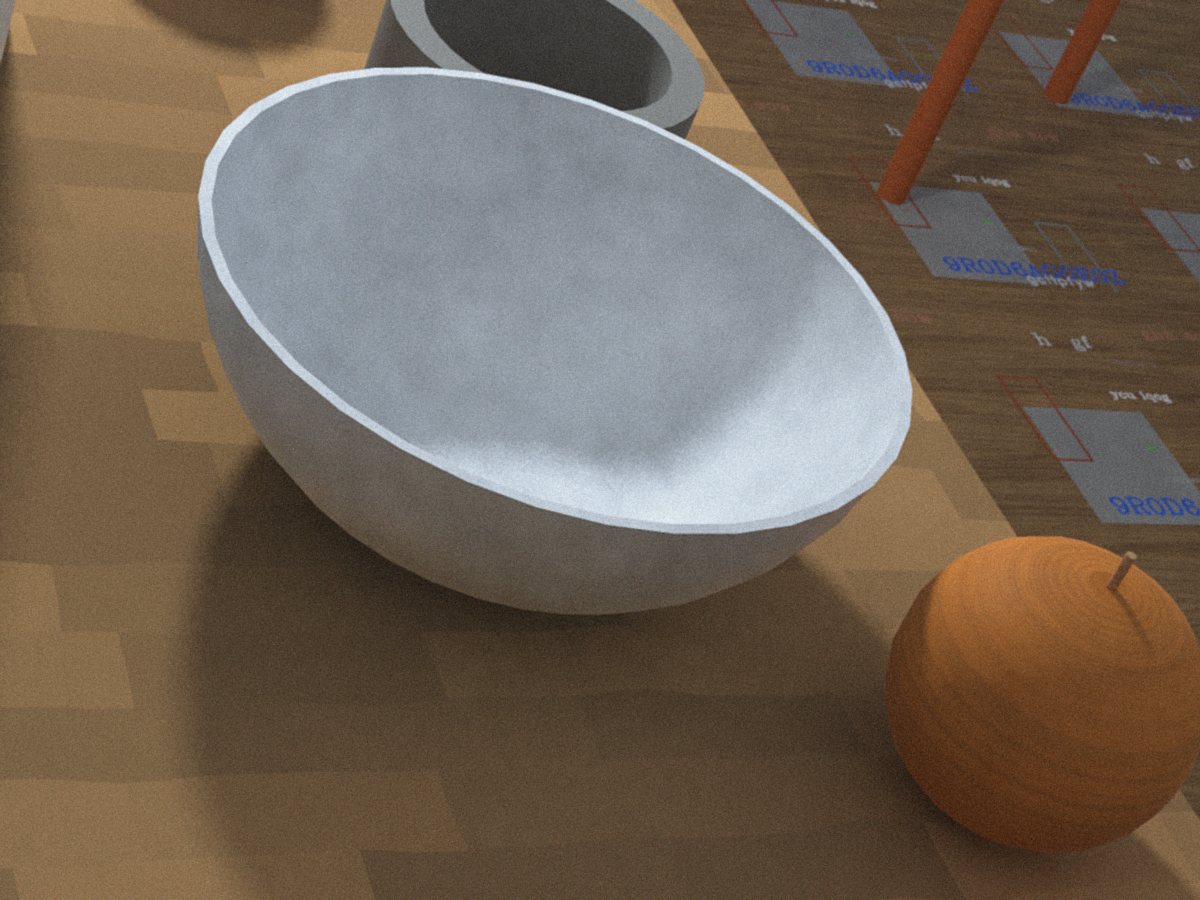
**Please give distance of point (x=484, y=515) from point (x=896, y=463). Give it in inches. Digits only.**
8

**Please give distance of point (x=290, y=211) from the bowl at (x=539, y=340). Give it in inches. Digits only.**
3

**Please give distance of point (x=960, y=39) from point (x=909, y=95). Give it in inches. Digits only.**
11

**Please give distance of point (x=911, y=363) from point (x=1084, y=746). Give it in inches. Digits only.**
59

